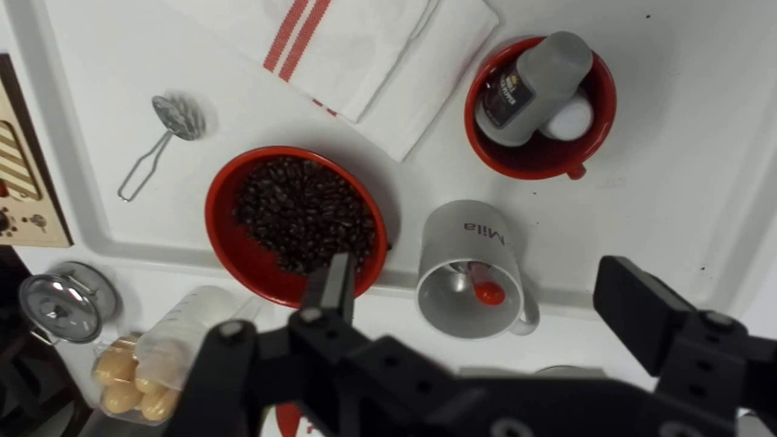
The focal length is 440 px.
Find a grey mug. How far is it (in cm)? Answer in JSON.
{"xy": [467, 237], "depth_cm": 34.8}
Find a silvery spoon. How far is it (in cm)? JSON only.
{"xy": [172, 116], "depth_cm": 40.4}
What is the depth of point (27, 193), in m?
0.45
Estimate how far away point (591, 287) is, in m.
0.43
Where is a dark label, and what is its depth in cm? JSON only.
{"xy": [508, 97], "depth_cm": 26.6}
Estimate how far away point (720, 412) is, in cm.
8.0
